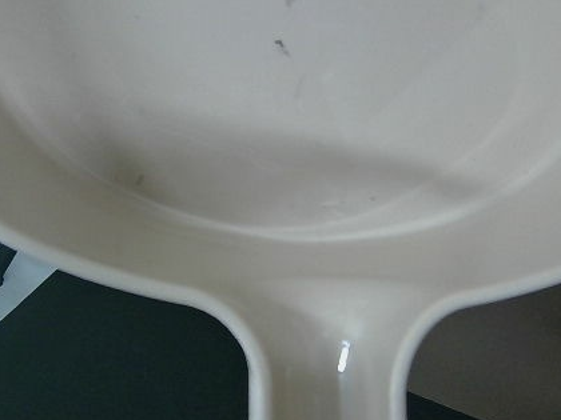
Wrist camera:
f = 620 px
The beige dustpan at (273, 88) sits 17.7 cm from the camera.
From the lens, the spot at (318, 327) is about 13.0 cm away.
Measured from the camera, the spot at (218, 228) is 17.1 cm away.
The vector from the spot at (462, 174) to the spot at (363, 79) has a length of 3.8 cm.
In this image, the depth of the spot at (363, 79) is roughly 17.6 cm.
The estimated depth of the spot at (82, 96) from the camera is 17.6 cm.
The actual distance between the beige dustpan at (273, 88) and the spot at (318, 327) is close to 7.6 cm.
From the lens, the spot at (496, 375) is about 63.8 cm away.
